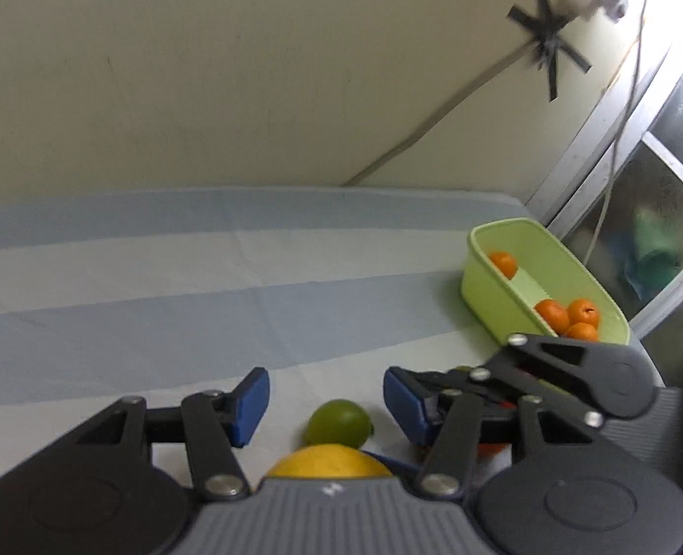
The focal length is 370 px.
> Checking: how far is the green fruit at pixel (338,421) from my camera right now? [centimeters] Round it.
~15 cm
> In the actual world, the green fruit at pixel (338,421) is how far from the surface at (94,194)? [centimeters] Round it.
~26 cm
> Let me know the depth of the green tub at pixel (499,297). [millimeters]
~265 mm
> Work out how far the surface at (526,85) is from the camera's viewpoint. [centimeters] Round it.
~39 cm
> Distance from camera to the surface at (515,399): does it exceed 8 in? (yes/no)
no
